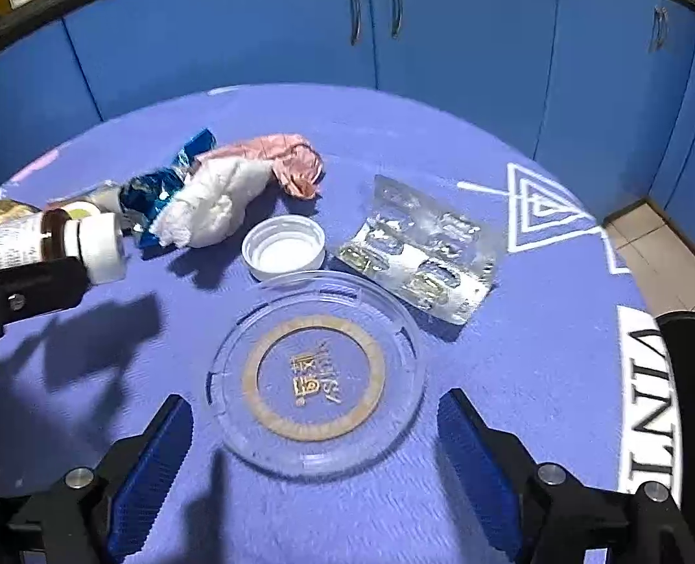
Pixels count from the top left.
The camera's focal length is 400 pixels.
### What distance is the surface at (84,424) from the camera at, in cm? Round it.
around 14 cm

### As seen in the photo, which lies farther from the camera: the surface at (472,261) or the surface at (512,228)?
the surface at (512,228)

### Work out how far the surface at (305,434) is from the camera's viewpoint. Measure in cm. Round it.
around 14 cm

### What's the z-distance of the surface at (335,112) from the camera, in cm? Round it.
around 31 cm

